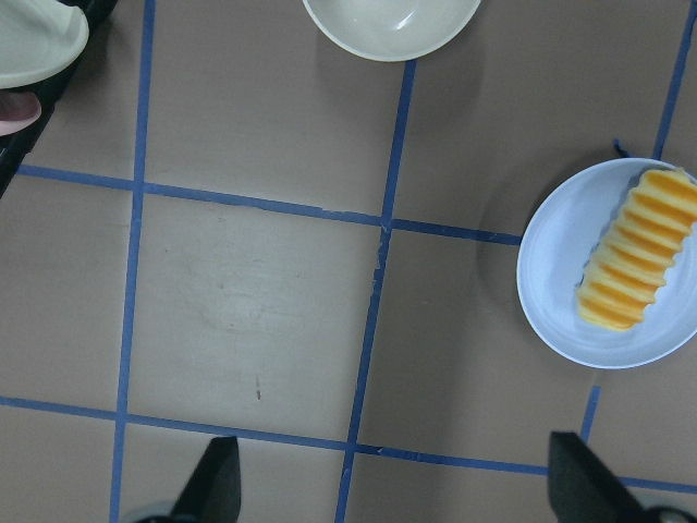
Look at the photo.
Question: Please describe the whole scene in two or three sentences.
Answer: A grey-brown surface divided by blue lines into a grid is viewed from above, with dark gripper fingers visible along the bottom edge. On the right, a white dish holds a yellow, ridged food-like item, and another white dish is partly visible at the top. In the upper left corner, part of a dark-edged object is visible with a pale, rounded item and a pinkish item in it.

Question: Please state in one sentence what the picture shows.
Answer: The picture shows a grey-brown surface marked with a grid of blue lines, on which there are white dishes, one of them holding a yellow, ridged item that resembles a piece of bread.

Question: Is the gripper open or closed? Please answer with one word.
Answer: Open

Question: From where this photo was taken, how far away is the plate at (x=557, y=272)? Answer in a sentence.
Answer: The plate at (x=557, y=272) sits about 498 millimetres away.

